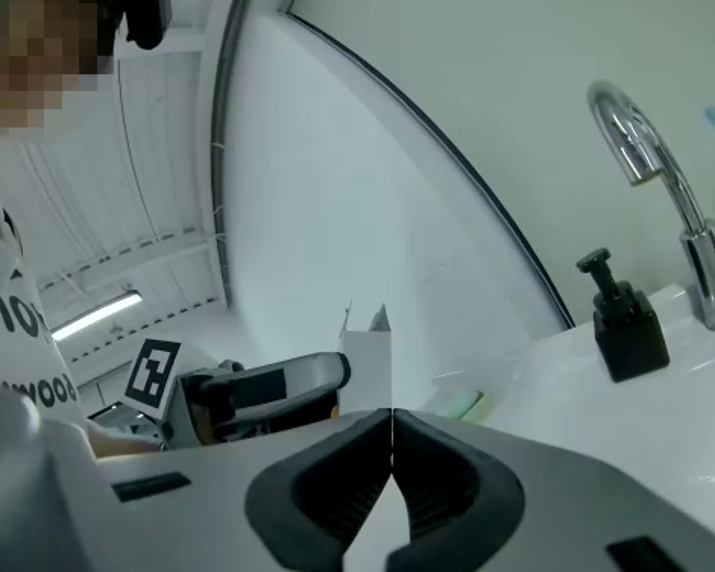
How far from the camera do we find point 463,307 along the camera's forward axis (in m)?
0.39

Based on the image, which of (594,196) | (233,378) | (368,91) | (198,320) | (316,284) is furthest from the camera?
(198,320)

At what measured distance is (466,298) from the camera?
37.6cm

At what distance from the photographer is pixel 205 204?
1.90m

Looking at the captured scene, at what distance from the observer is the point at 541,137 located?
31.5cm

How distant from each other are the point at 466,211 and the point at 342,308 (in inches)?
19.71

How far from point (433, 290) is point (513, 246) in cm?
20.4

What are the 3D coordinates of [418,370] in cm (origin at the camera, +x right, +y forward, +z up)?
(15.1, 54.5, -21.7)

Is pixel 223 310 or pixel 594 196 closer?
pixel 594 196

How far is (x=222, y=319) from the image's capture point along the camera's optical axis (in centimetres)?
367.2

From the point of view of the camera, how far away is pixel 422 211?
0.40m

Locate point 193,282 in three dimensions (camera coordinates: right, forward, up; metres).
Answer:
(-2.401, 3.095, 0.071)

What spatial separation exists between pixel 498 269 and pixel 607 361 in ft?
0.74

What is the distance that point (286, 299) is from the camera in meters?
1.22

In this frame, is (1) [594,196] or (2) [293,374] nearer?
(2) [293,374]

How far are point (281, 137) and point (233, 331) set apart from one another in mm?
3594

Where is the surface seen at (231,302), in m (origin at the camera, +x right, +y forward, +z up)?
(-2.134, 3.735, -0.258)

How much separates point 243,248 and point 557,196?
1.88 m

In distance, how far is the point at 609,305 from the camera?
0.479ft

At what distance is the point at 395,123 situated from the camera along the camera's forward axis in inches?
17.13

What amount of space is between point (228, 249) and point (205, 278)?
1.13 m

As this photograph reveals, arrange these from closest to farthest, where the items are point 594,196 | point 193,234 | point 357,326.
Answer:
1. point 594,196
2. point 357,326
3. point 193,234

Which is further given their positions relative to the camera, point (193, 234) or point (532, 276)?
point (193, 234)
